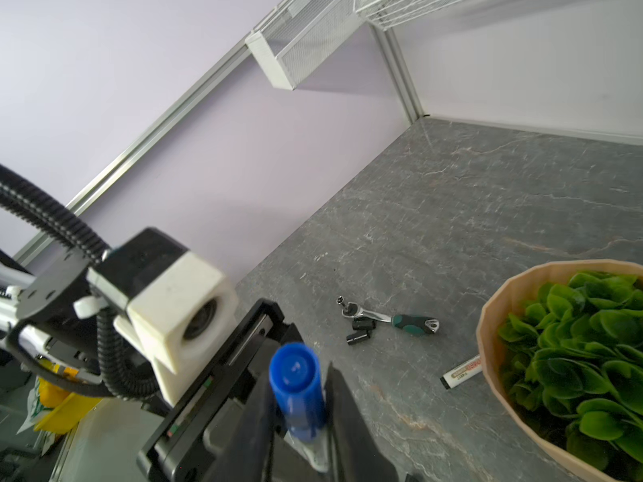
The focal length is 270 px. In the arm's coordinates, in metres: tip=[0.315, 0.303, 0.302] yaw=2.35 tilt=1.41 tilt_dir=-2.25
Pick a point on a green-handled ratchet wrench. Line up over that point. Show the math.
Green-handled ratchet wrench: at (397, 319)
Where the gripper would land: below the image
Error right in the image ≈ -0.014 m
Error up in the image ≈ 0.189 m
Image right, in the arm's axes = (cos(yaw), sin(yaw)) = (cos(2.35), sin(2.35)) = (-0.703, 0.711)
Image up, in the arm's axes = (-sin(yaw), cos(yaw)) = (-0.711, -0.703)
Move = error right × image right + error up × image up = -0.014 × (-0.703, 0.711) + 0.189 × (-0.711, -0.703) = (-0.125, -0.143) m
New position = tip + move = (0.315, 0.303) + (-0.125, -0.143) = (0.190, 0.160) m
Distance to move = √((-0.125)² + (-0.143)²) = 0.190 m
Lined up to begin with (within 0.02 m)? 0.190 ≥ 0.02, so no
